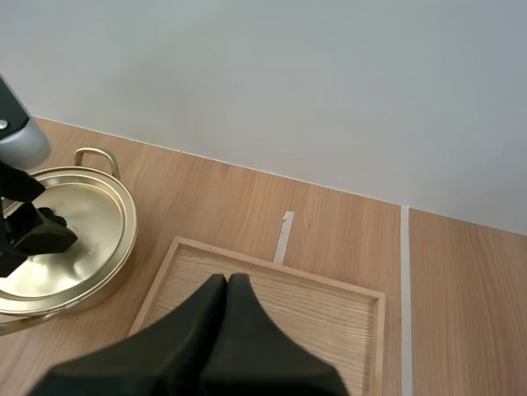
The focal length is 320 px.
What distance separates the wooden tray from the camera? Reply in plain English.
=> I'd say 36.2 centimetres.
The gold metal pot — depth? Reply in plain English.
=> Looks like 35.5 centimetres.
